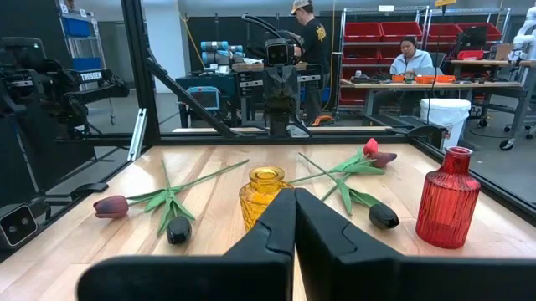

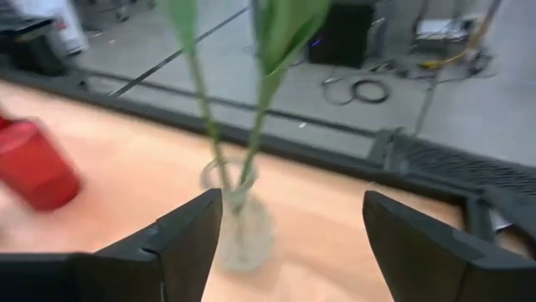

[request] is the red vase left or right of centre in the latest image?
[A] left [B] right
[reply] A
